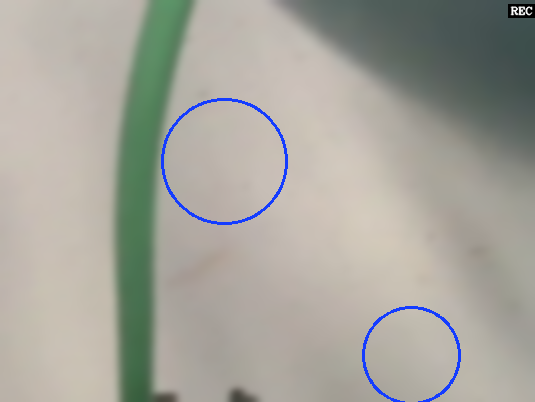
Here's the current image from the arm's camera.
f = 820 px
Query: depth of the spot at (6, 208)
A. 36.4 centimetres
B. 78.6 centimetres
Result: A. 36.4 centimetres
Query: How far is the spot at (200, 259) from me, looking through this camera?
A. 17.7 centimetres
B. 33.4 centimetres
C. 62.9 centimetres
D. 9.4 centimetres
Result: B. 33.4 centimetres
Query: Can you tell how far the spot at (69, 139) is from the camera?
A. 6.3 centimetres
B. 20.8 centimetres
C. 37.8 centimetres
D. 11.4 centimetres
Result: C. 37.8 centimetres
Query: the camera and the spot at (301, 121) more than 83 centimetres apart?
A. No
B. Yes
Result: A. No
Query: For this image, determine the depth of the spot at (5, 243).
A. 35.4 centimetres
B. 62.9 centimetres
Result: A. 35.4 centimetres
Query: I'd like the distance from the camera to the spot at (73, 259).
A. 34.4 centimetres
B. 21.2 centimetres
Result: A. 34.4 centimetres
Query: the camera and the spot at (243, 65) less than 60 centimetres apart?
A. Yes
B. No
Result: A. Yes
